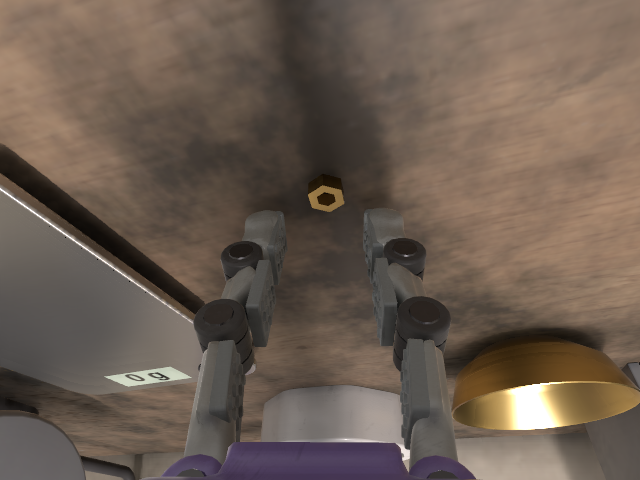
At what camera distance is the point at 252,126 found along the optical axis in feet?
0.43

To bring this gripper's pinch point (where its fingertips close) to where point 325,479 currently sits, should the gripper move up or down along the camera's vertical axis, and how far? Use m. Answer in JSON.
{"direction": "down", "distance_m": 0.031}

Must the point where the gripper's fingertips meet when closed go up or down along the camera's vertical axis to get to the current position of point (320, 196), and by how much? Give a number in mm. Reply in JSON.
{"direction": "up", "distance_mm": 22}

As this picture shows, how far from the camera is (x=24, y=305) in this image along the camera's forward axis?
0.639ft

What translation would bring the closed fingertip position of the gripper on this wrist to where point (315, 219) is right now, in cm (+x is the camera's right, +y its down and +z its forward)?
(-0.3, -1.3, 3.7)

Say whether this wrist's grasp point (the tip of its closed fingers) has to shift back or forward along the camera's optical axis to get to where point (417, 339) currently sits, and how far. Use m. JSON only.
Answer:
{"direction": "back", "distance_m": 0.042}

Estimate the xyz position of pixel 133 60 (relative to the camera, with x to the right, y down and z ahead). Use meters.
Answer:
(-0.055, -0.053, 0.113)

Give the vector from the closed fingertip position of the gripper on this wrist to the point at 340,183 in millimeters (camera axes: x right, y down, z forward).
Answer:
(7, -26, 16)

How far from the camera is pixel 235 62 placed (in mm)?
113

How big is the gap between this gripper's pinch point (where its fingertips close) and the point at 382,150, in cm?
4.3

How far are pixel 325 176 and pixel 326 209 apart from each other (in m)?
0.01

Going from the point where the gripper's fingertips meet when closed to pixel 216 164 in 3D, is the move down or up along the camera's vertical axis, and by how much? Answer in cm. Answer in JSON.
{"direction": "up", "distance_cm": 3.3}

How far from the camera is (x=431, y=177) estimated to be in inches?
5.82

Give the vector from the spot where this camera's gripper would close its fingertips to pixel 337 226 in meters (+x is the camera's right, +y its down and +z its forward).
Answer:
(0.007, -0.010, 0.041)

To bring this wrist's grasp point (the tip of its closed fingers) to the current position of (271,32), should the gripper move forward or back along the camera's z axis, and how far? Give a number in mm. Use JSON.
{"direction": "back", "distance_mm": 24}

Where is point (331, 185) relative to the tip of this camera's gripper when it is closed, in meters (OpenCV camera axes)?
(0.003, -0.025, 0.014)

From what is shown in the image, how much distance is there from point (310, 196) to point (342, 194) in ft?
0.04

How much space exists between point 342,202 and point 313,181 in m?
0.01

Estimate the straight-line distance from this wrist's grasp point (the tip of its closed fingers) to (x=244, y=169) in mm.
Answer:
46

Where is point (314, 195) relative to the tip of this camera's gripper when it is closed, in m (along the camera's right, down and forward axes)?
(-0.003, -0.021, 0.017)
